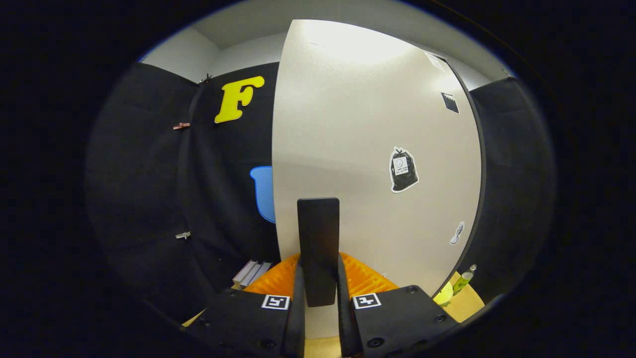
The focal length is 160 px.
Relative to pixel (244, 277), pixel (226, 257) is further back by 32.1 cm.
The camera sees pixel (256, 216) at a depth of 69.1 cm.
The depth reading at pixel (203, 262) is 65.6 cm.
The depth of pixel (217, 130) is 64.9 cm.
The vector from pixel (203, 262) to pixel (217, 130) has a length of 85.0 cm.
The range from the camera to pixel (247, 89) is 61.8 cm.
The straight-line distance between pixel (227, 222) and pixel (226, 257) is 25.5 cm.
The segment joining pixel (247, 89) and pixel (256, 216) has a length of 72.4 cm.
